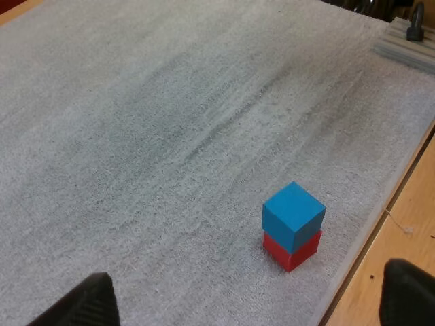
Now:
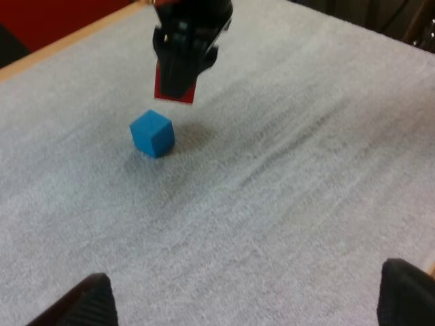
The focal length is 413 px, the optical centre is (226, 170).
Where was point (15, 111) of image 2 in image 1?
out of view
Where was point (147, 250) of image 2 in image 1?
[95, 232]
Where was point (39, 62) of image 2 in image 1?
out of view
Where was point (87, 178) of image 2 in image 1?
[25, 164]
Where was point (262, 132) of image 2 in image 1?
[207, 104]
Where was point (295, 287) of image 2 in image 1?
[247, 252]
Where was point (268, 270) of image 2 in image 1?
[220, 239]
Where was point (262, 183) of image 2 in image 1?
[209, 154]
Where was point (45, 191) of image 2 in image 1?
out of view
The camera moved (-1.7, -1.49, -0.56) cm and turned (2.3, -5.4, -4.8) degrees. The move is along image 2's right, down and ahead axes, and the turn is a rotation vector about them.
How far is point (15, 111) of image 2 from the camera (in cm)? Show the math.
Same point in image 1: out of view, so can't triangulate
Estimated depth ~ 63.3 cm
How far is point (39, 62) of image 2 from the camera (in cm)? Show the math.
Same point in image 1: out of view, so can't triangulate
Estimated depth ~ 71.8 cm
